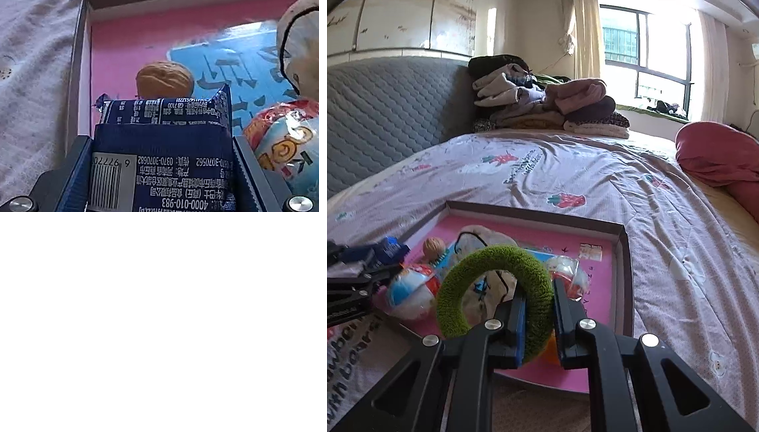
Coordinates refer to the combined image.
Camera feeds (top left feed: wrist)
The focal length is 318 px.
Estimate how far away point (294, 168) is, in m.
0.103
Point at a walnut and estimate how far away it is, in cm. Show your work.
Location: (165, 77)
Edge pixels: (135, 81), (194, 79)
Apparent span = sqrt((194 - 135)**2 + (81 - 79)**2) = 59 px
Physical span ~ 3.5 cm
Distance = focal length * physical span / apparent span = 318 * 3.5 / 59 = 18.9 cm
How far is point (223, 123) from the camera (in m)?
0.108
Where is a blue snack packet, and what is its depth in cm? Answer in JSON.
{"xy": [165, 176], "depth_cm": 10.0}
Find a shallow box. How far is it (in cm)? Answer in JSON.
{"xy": [79, 38], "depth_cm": 22.1}
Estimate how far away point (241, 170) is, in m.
0.095
